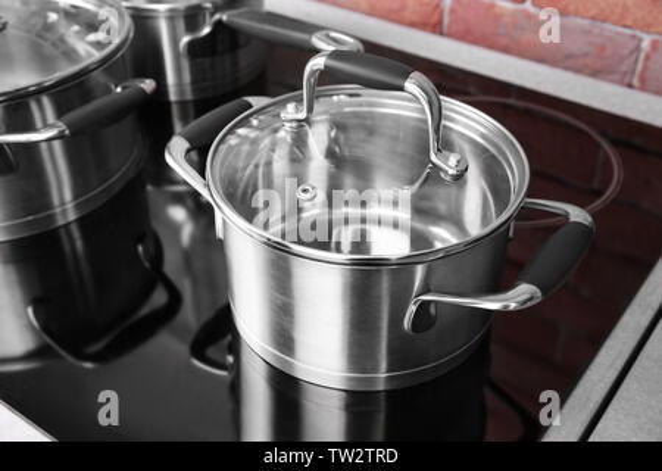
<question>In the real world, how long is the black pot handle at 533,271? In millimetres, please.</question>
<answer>About 130 mm.</answer>
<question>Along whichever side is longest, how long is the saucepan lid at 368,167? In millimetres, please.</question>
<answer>around 230 mm</answer>
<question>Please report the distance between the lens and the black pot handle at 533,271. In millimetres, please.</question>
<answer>It's roughly 767 mm from the lens.</answer>
